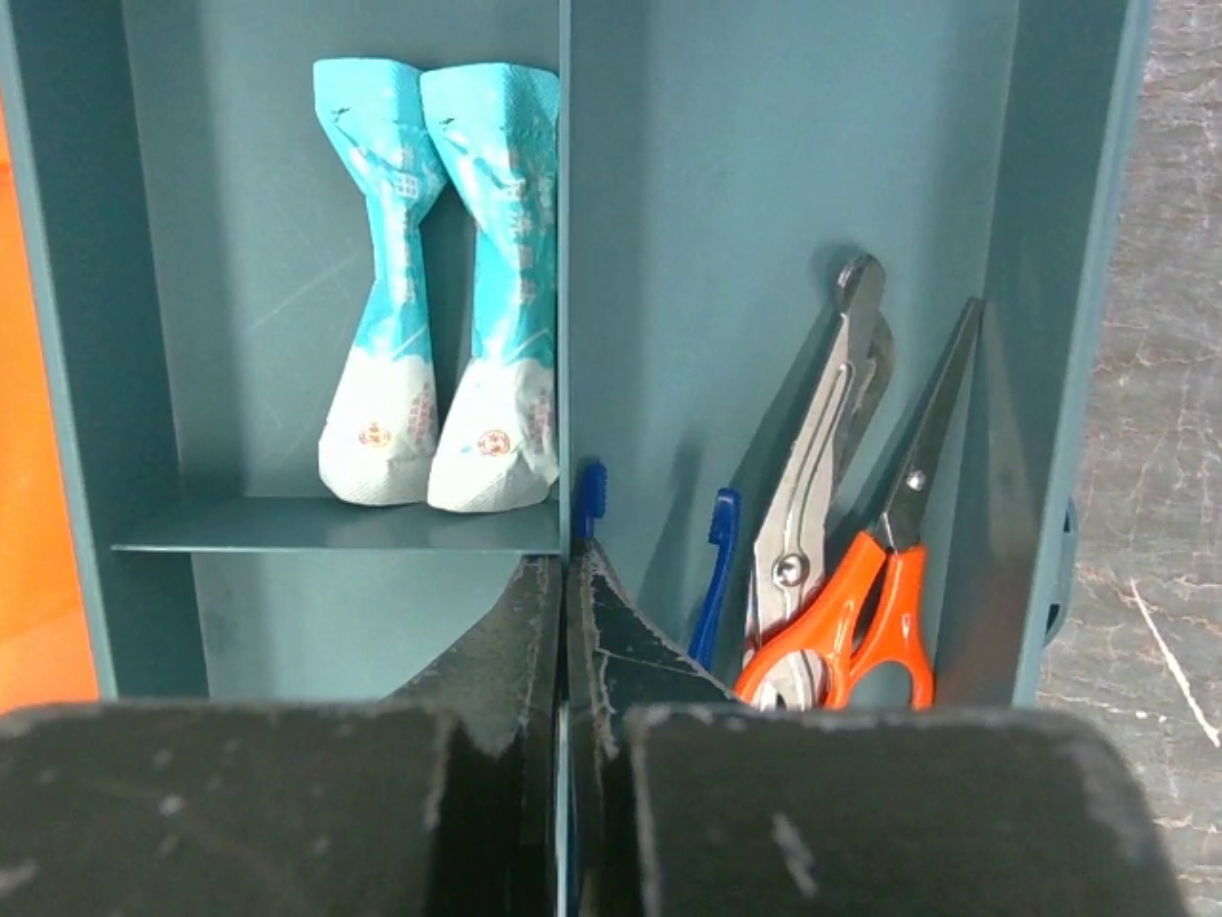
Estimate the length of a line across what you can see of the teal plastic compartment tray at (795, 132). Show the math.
True size ≈ 15.5 cm
Edge pixels: (46, 351), (1091, 351)
Size in the image = 1091 − 46 = 1045 px
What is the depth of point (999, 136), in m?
0.137
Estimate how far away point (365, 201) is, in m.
0.137
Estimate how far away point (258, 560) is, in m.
0.154
